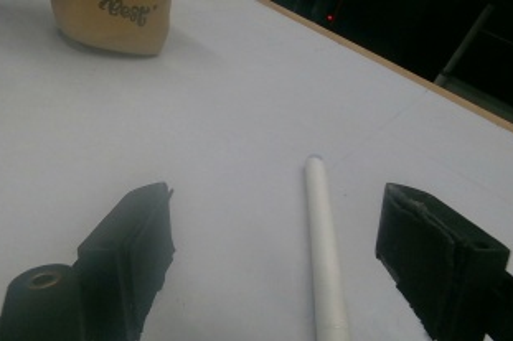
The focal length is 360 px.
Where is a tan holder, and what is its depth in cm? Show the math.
Pixel: (114, 25)
Opposite edges: (58, 28), (169, 28)
Apparent size = 169 - 58 = 111 px
Real size ≈ 7.6 cm
Depth = focal length · real size / apparent size = 360 · 7.6 / 111 = 24.6 cm
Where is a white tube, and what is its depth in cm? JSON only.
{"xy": [325, 264], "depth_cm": 16.2}
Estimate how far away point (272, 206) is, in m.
0.20
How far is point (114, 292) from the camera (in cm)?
6.9
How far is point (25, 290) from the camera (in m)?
0.06
